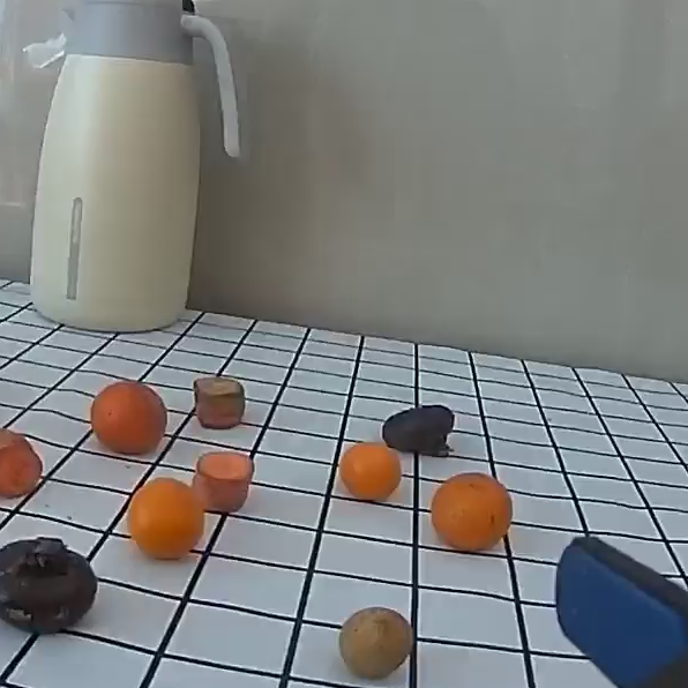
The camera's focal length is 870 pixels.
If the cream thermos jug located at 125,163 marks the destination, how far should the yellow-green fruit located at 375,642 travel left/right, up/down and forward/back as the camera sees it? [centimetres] left: 15.1 cm / up: 24.0 cm / forward: 34.5 cm
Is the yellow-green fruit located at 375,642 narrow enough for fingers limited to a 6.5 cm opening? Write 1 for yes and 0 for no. 1
